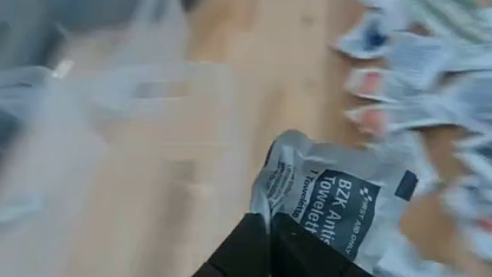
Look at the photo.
Q1. Taking the small white packet at (421,55) as the fixed target, in which direction, right or left, must the grey packet at (342,188) travel within the frame?
A1. right

Q2. When the grey packet at (342,188) is moved over to the small white packet at (421,55), does it end up farther from the camera or closer to it?
A2. farther

Q3. Which way in the image, up or down, should the robot move the grey packet at (342,188) to put it at the small white packet at (421,55)?
A3. up

Q4. Looking at the gripper camera image, is the small white packet at (421,55) wider than 100 mm?
A4. No

